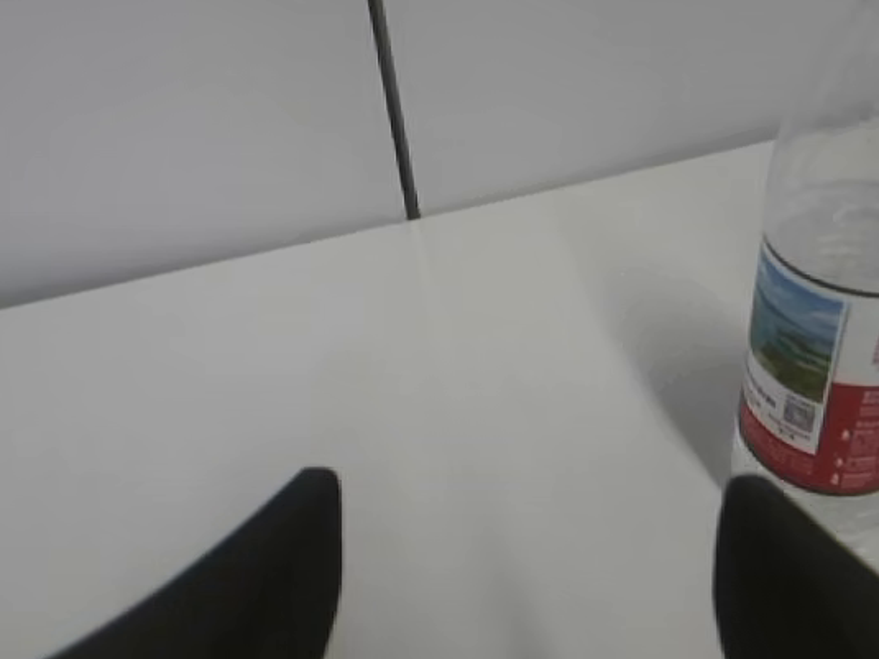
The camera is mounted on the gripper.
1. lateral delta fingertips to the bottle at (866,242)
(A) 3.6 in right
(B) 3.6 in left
A
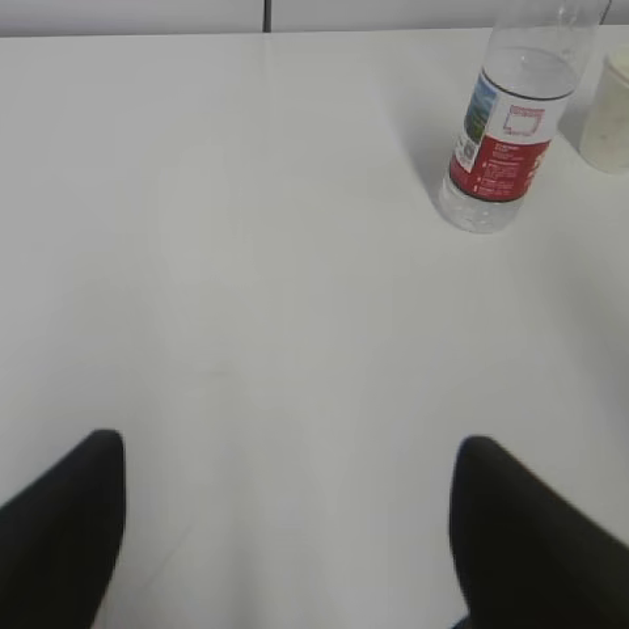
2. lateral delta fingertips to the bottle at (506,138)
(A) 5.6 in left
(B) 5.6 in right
B
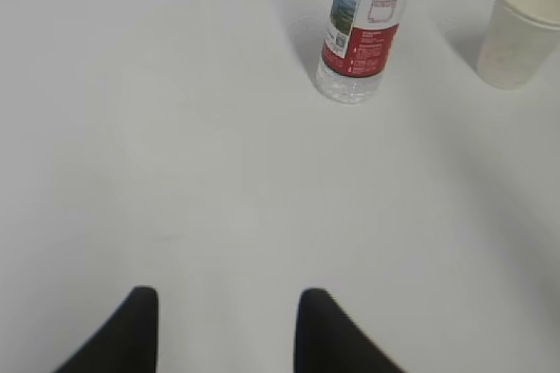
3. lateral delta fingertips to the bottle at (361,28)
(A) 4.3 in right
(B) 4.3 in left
A
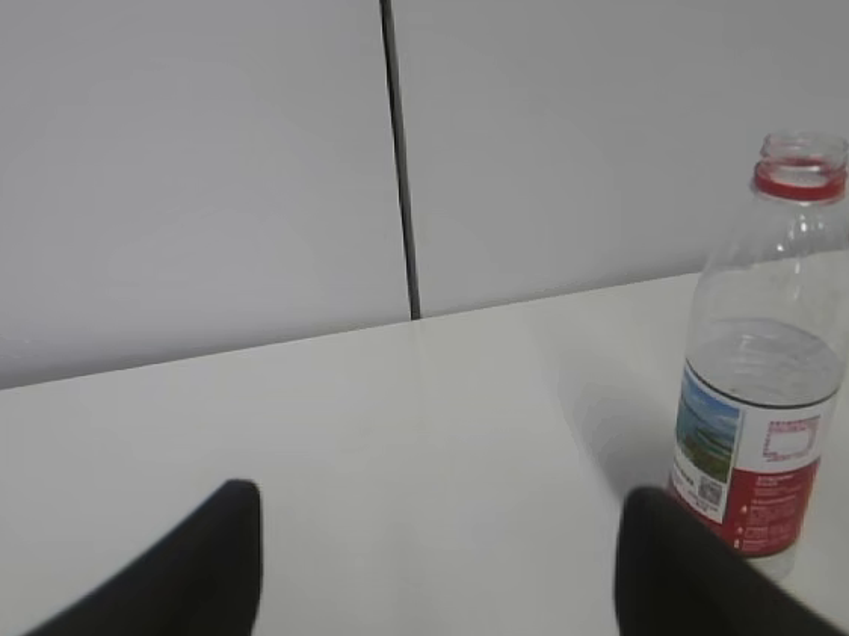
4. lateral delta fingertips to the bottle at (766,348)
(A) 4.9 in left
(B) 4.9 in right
B
